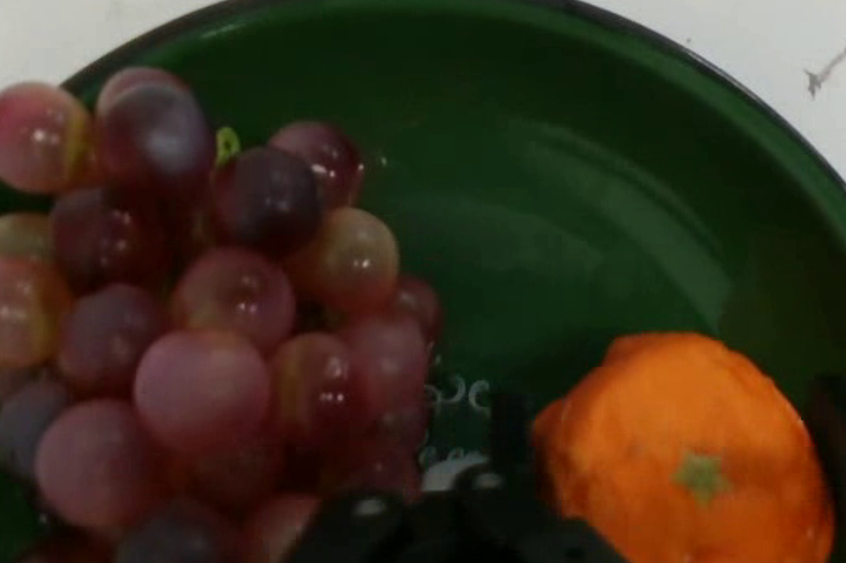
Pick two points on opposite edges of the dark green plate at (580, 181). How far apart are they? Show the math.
Actual span ≈ 8.4 cm
Opposite edges: (444, 355), (675, 45)
Apparent span = sqrt((675 - 444)^2 + (355 - 45)^2) = 387 px
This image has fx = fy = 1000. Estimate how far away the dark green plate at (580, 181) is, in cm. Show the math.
Distance from the camera = focal length * actual span / apparent span = 1000 * 8.4 / 387 = 21.7 cm
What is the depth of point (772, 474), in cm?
17.6
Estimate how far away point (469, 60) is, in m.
0.218
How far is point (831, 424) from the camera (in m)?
0.178
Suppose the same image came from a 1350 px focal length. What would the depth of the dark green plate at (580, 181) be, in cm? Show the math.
Distance from the camera = focal length * actual span / apparent span = 1350 * 8.4 / 387 = 29.3 cm
